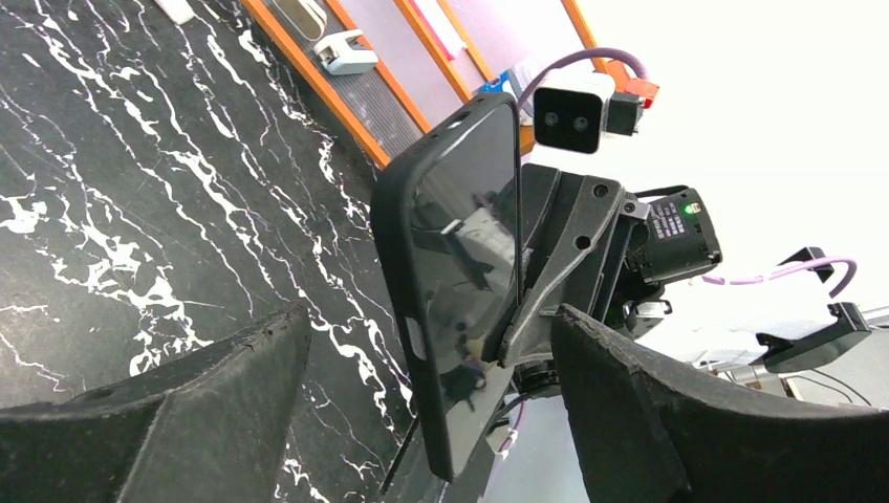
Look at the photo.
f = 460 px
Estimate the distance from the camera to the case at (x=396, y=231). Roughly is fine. 11 centimeters.
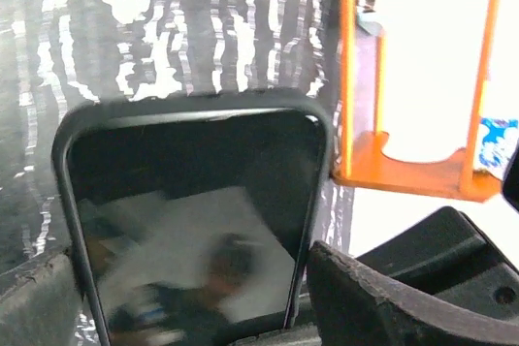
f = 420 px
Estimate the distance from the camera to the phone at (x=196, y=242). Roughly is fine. 13 centimeters.
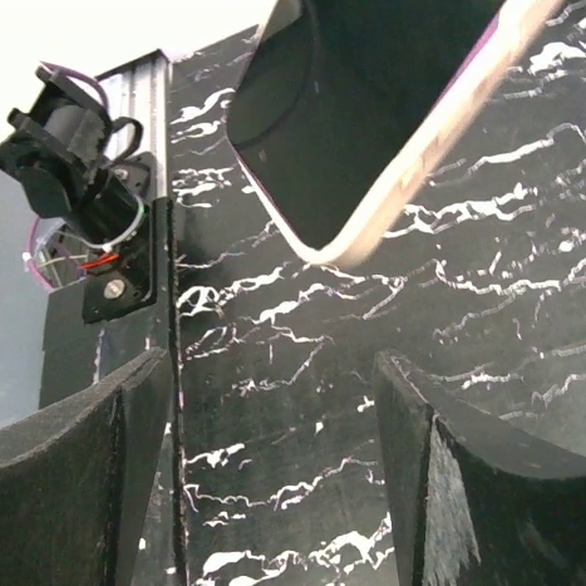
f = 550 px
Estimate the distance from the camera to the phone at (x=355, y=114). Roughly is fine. 13 centimeters.
